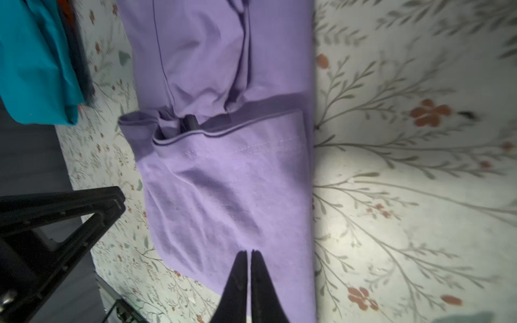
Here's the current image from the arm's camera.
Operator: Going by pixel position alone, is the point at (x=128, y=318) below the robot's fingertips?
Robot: yes
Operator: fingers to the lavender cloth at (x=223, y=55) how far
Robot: ~13 cm
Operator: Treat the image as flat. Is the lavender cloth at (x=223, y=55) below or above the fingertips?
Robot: above
